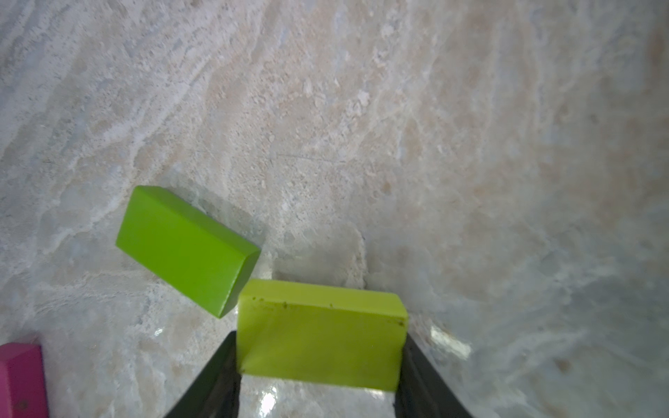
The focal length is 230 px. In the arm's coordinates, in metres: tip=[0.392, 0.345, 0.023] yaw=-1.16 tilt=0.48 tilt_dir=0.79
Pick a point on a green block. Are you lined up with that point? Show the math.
Green block: at (185, 249)
Spot straight below the gripper: (321, 342)
Error right in the image ≈ -0.060 m
Error up in the image ≈ 0.034 m
Image right, in the arm's axes = (cos(yaw), sin(yaw)) = (cos(-1.16), sin(-1.16)) = (0.399, -0.917)
Image up, in the arm's axes = (-sin(yaw), cos(yaw)) = (0.917, 0.399)
Move = error right * image right + error up * image up = -0.060 * (0.399, -0.917) + 0.034 * (0.917, 0.399) = (0.007, 0.069) m
Goal = tip + move = (0.392, 0.345) + (0.007, 0.069) = (0.399, 0.414) m
Length of the move = sqrt(0.007^2 + 0.069^2) = 0.069 m
Lined up (within 0.02 m)? 0.069 >= 0.02, so no
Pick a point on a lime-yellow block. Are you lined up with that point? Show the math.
Lime-yellow block: at (321, 337)
Spot straight below the gripper: (321, 342)
Error right in the image ≈ 0.004 m
Error up in the image ≈ 0.014 m
Image right, in the arm's axes = (cos(yaw), sin(yaw)) = (cos(-1.16), sin(-1.16)) = (0.399, -0.917)
Image up, in the arm's axes = (-sin(yaw), cos(yaw)) = (0.917, 0.399)
Move = error right * image right + error up * image up = 0.004 * (0.399, -0.917) + 0.014 * (0.917, 0.399) = (0.014, 0.002) m
Goal = tip + move = (0.392, 0.345) + (0.014, 0.002) = (0.406, 0.347) m
Length of the move = sqrt(0.014^2 + 0.002^2) = 0.014 m
Lined up (within 0.02 m)? 0.014 < 0.02, so yes
